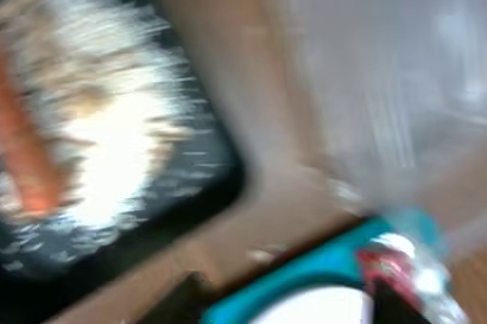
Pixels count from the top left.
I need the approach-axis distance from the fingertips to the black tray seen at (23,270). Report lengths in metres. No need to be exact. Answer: 0.13
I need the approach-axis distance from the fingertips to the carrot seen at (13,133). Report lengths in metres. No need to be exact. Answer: 0.13
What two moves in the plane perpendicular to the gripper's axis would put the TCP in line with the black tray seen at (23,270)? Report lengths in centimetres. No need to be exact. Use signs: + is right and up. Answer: (-18, -12)
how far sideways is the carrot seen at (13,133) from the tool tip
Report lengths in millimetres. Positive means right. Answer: -154
